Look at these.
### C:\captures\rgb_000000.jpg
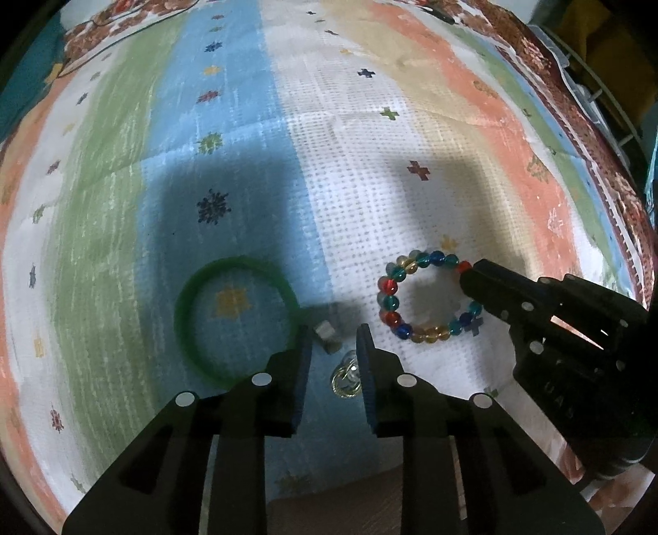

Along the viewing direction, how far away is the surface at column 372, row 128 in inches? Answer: 6.6 inches
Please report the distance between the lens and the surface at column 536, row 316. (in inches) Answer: 3.4 inches
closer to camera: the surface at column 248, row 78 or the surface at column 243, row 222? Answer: the surface at column 243, row 222
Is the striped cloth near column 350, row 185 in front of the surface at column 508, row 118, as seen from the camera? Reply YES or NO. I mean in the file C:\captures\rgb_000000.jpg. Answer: YES
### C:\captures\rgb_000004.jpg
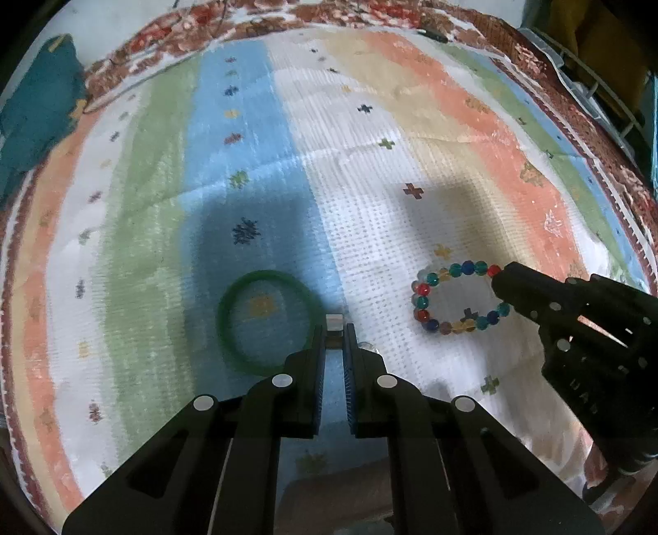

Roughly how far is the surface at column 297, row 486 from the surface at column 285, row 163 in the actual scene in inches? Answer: 10.1 inches
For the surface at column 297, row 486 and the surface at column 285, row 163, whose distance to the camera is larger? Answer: the surface at column 285, row 163
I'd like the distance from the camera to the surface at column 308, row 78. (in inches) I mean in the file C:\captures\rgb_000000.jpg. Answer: 6.9 inches
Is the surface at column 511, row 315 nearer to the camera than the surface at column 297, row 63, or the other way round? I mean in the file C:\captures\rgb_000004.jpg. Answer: the surface at column 511, row 315
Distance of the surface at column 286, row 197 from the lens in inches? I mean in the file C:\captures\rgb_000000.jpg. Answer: 5.8 inches
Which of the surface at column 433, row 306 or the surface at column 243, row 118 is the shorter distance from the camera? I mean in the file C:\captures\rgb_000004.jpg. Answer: the surface at column 433, row 306
